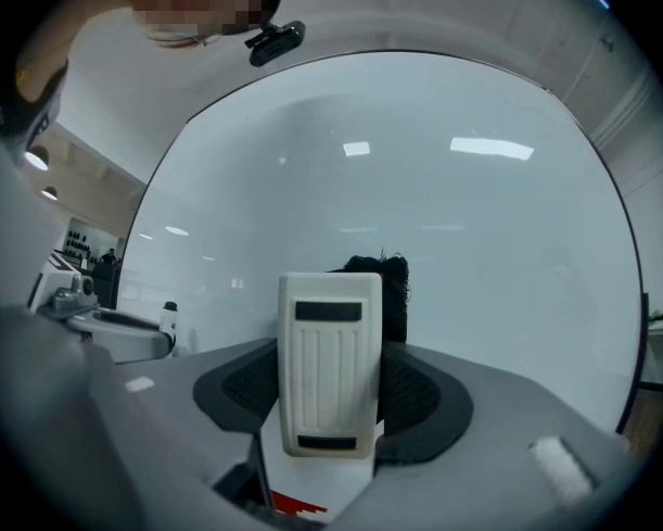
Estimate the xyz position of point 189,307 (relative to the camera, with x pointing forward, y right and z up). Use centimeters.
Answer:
(15.8, -17.1, -5.2)

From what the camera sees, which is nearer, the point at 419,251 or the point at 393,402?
the point at 393,402

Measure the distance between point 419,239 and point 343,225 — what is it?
6.0 cm

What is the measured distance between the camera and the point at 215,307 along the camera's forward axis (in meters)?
0.15

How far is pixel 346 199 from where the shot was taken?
136 millimetres

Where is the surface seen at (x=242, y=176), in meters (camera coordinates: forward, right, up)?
(0.184, -0.118, 0.118)

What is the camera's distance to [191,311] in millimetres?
155

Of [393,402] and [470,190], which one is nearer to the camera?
[393,402]

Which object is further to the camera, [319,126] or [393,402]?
[319,126]

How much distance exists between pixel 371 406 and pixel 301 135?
0.27 metres

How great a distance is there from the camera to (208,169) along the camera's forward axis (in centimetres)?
21.9

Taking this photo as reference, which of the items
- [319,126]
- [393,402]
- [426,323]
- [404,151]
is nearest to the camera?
[393,402]

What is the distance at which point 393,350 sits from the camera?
0.07 meters

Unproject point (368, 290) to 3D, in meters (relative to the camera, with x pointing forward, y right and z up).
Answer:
(0.079, 0.018, -0.012)

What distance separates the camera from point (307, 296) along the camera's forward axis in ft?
0.26

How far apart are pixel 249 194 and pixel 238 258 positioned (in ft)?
0.26

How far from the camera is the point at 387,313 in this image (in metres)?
0.10

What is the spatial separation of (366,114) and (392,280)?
209 millimetres

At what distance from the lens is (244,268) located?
0.480 feet

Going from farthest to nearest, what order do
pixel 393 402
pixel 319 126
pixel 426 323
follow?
pixel 319 126
pixel 426 323
pixel 393 402

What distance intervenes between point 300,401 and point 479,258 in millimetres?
148

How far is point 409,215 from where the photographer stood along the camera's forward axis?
118 mm
